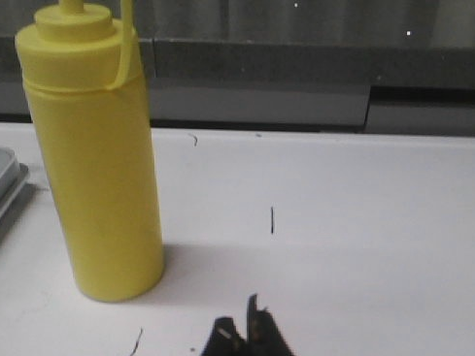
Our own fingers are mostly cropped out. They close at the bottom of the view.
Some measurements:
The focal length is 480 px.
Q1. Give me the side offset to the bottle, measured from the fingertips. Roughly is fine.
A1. left by 8 cm

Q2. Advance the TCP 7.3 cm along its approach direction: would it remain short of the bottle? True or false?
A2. true

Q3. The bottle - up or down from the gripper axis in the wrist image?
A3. up

